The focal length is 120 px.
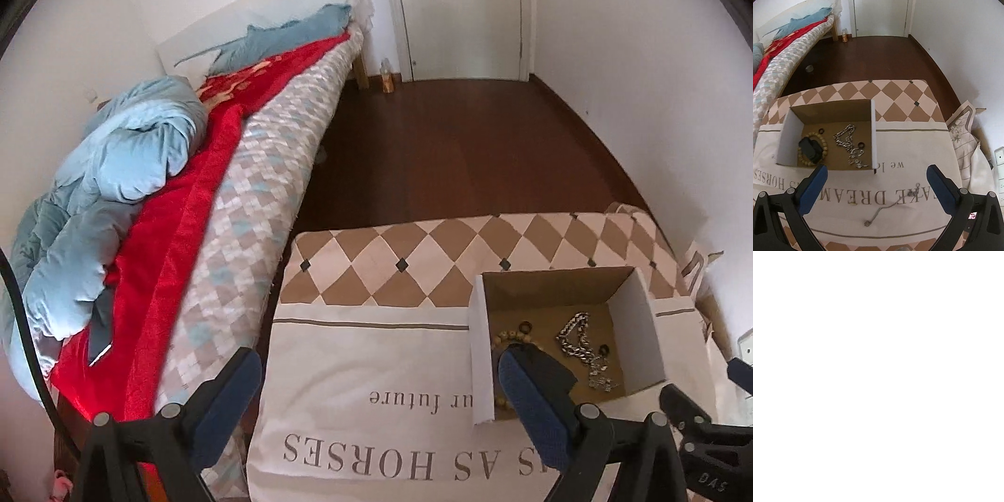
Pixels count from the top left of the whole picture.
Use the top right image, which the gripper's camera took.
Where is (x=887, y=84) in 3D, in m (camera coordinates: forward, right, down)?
(0.325, 0.027, -0.117)

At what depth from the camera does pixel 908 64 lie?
1.155 metres

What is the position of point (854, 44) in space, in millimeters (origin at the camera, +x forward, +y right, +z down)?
(1411, -337, -1182)

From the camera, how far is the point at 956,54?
2.318 feet

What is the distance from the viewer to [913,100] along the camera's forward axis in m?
0.300

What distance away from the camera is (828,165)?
215 millimetres

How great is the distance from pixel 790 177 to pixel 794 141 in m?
0.084

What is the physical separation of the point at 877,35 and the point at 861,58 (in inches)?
34.42

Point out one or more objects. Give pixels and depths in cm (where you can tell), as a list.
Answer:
- thin necklace (889, 207)
- box (790, 123): 19.8 cm
- cushion (966, 138): 53.5 cm

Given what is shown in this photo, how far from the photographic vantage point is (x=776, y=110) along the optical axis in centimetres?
28.0

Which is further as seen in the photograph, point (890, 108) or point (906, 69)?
point (906, 69)

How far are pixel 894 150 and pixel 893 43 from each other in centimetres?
174.4

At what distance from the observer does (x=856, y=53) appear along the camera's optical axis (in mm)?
1260

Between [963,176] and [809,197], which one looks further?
[963,176]

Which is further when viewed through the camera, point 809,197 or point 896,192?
point 896,192

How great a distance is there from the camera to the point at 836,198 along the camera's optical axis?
0.607 ft

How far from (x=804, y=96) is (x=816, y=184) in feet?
1.031

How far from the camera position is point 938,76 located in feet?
3.497
